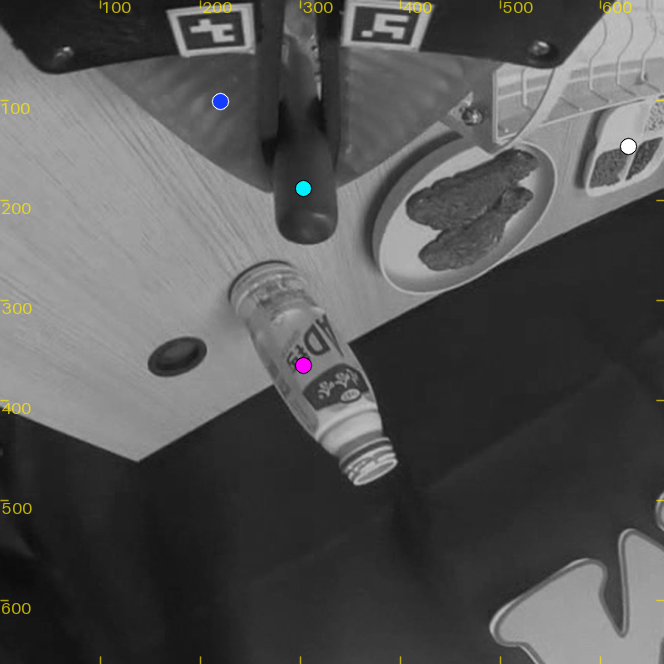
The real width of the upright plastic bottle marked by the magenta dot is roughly 62mm.
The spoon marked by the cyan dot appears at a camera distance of 101mm.
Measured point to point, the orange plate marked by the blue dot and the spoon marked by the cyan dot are 30mm apart.
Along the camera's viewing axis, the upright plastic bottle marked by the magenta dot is 341mm out.
